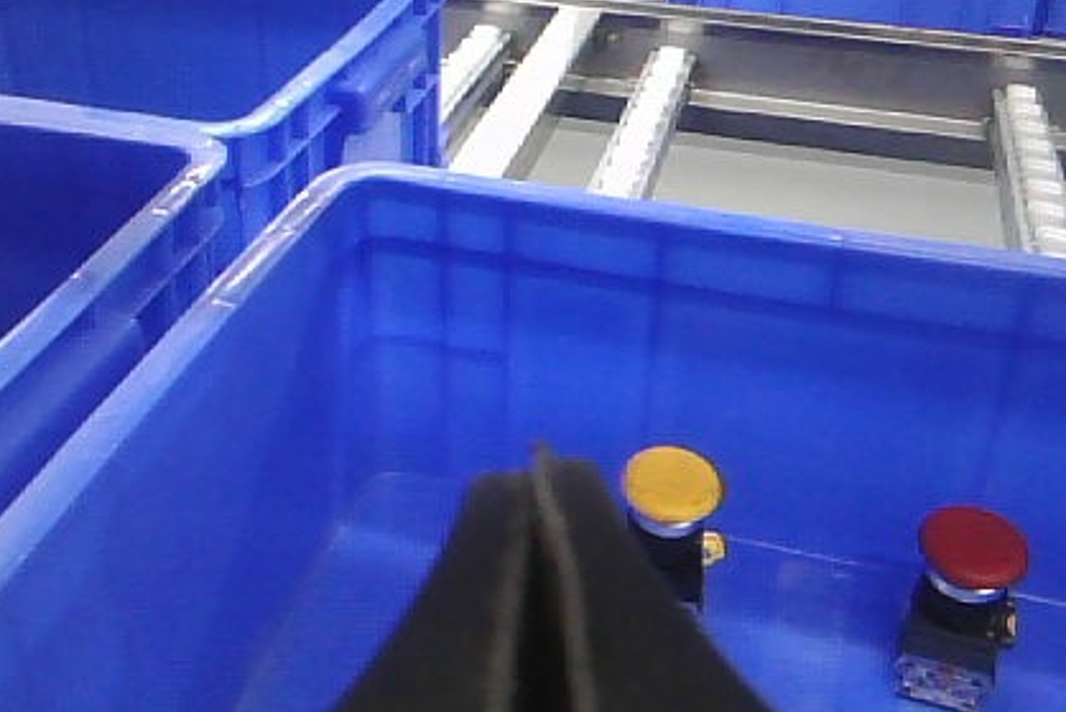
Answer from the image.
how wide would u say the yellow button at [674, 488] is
about 36 millimetres

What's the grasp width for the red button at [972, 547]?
about 36 millimetres

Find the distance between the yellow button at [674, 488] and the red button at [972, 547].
about 104 millimetres

